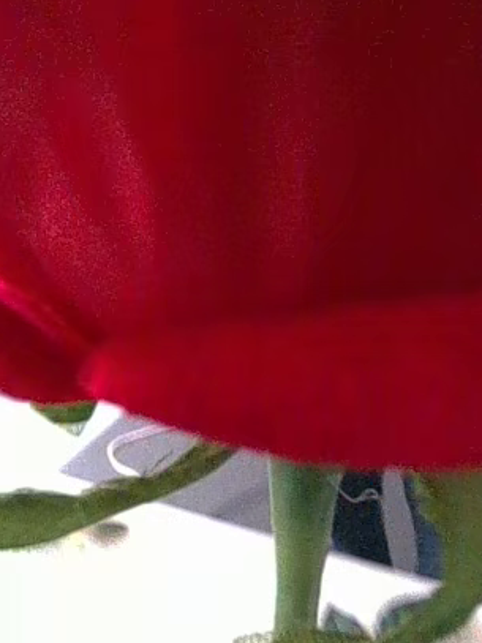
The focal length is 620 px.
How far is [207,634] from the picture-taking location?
1.490ft

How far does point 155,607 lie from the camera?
485mm

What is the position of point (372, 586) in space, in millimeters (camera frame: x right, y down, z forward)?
(102, 206, 466)

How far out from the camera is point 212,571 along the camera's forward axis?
0.51 m

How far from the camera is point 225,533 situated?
54.8 cm

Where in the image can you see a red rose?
(258, 136)

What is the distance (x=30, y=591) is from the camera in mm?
525

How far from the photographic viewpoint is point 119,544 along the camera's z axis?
0.56m

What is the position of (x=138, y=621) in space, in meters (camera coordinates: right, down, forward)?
(-0.082, 0.240, 0.476)

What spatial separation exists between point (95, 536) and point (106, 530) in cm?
1.2

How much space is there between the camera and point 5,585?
53.7cm

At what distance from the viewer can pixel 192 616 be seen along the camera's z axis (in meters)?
0.47
